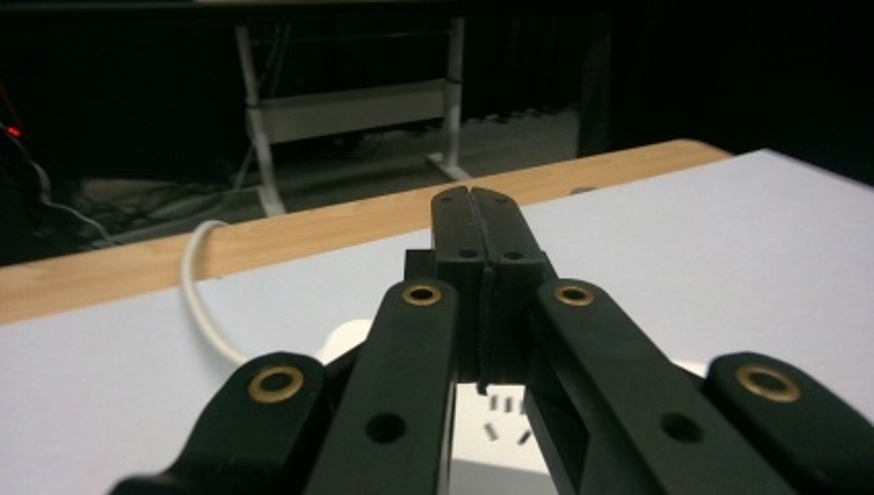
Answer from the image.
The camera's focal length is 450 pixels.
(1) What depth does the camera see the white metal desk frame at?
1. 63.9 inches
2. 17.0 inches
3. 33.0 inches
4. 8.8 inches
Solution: 1. 63.9 inches
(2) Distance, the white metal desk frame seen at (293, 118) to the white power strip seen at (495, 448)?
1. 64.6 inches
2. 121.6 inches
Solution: 1. 64.6 inches
